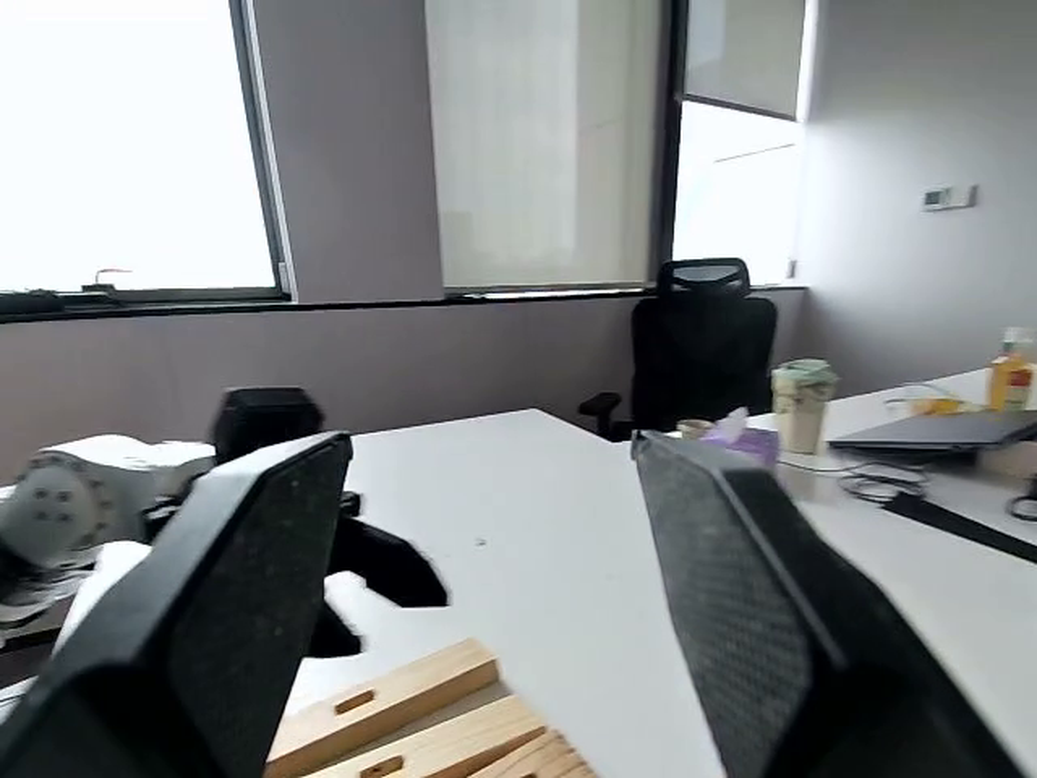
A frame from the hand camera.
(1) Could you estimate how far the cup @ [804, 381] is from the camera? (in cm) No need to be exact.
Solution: 77 centimetres
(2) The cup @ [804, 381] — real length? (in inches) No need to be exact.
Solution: 6 inches
